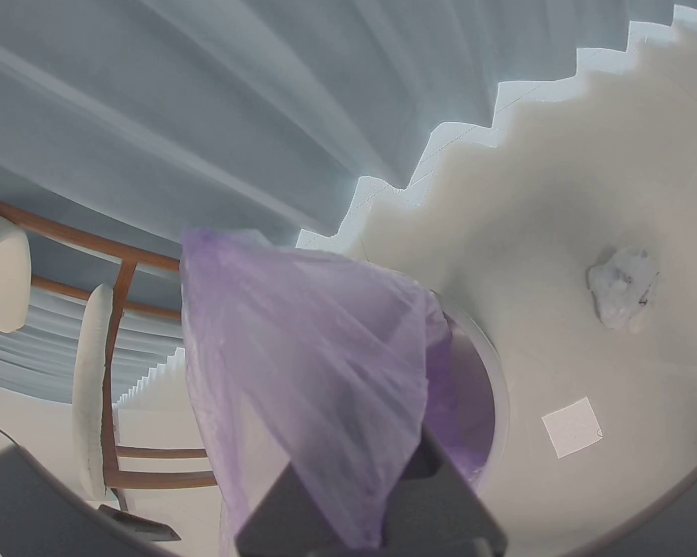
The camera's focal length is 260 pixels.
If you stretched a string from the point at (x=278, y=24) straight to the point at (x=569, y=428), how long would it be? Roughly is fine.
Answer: 66 cm.
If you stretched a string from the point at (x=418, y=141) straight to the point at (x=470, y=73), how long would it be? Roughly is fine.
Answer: 17 cm.
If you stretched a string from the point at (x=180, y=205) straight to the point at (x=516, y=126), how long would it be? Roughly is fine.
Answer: 69 cm.
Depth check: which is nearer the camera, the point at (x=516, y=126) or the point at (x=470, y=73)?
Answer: The point at (x=470, y=73).
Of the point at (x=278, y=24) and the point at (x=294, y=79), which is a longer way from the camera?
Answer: The point at (x=294, y=79).
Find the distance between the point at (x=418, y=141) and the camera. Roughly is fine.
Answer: 47 cm.
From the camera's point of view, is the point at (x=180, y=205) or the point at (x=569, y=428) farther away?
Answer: The point at (x=180, y=205).
